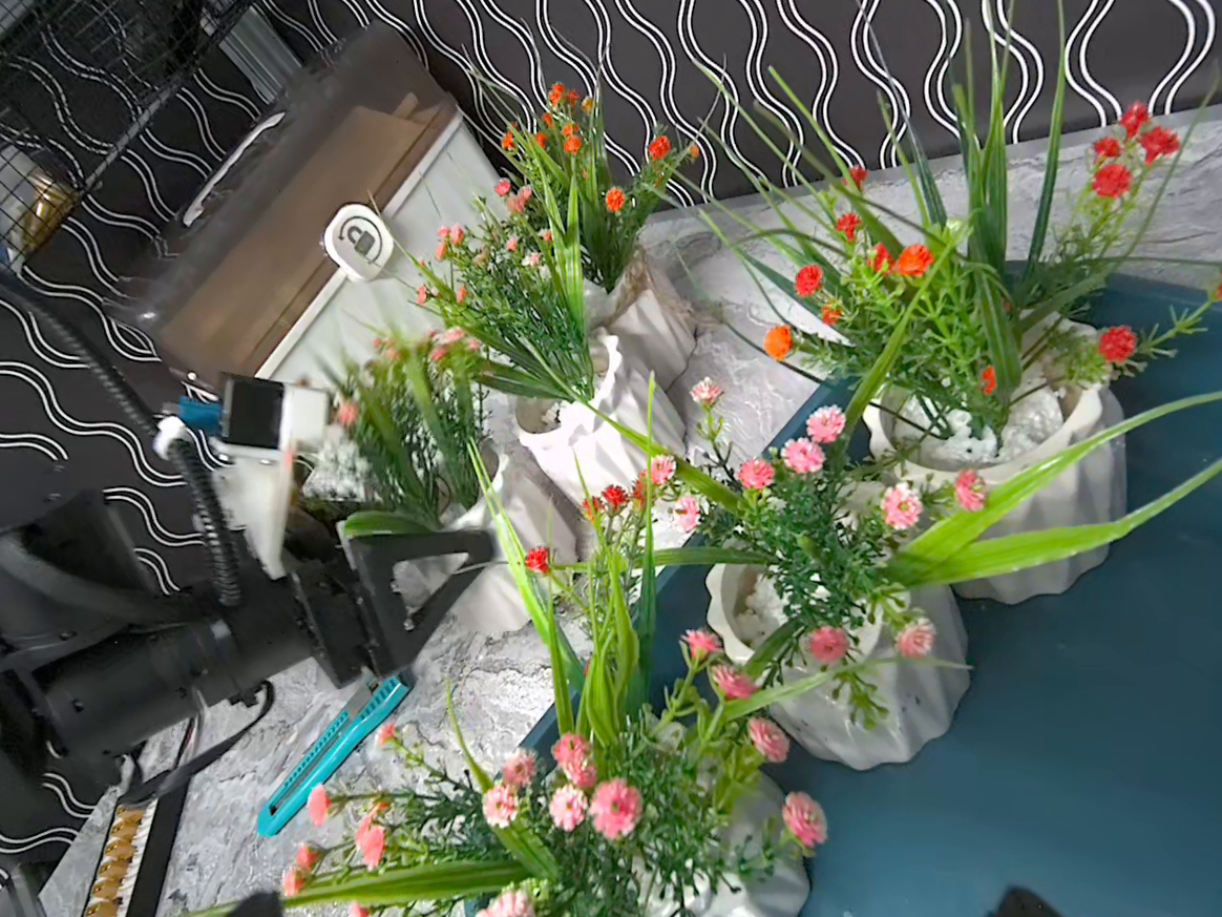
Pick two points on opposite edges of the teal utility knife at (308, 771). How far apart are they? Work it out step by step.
Physical span: about 14.3 cm
Opposite edges: (257, 827), (403, 671)
Apparent span = sqrt((403 - 257)^2 + (827 - 671)^2) = 214 px
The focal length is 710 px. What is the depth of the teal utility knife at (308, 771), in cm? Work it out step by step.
Distance = focal length * physical span / apparent span = 710 * 14.3 / 214 = 47.4 cm
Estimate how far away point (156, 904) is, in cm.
51.4
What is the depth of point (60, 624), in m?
0.294
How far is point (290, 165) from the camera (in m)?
0.591
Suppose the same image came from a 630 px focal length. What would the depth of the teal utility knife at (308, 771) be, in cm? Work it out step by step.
Distance = focal length * physical span / apparent span = 630 * 14.3 / 214 = 42.1 cm
